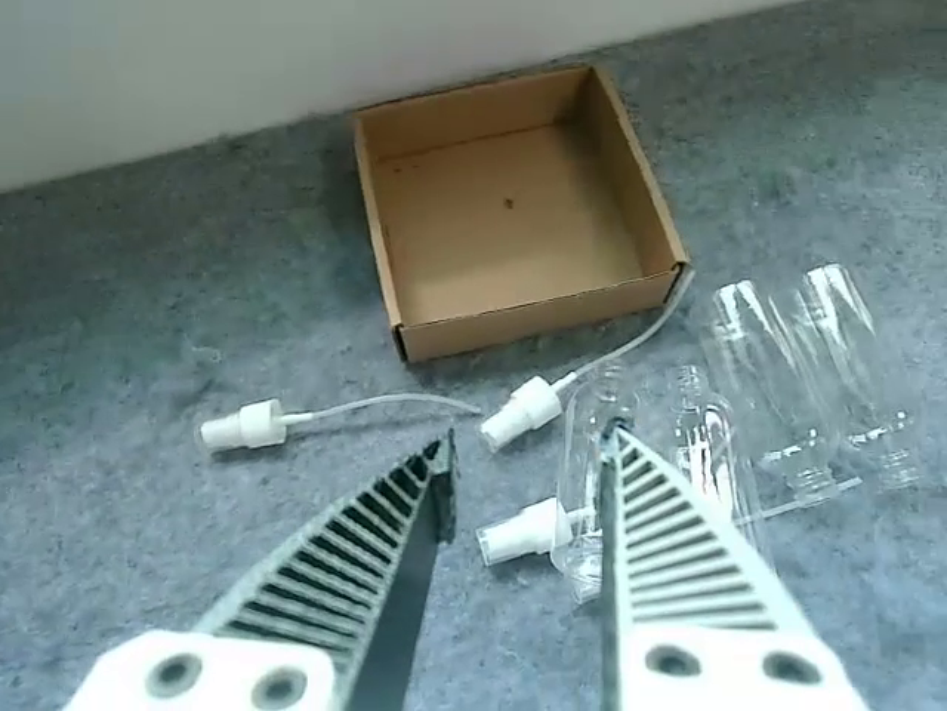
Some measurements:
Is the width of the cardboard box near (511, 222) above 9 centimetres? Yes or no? yes
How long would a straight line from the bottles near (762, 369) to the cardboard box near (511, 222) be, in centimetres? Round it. Best guess: 17 centimetres.
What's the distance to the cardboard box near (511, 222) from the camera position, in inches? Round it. Depth: 16 inches.
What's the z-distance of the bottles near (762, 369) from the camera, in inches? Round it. Its depth is about 14 inches.
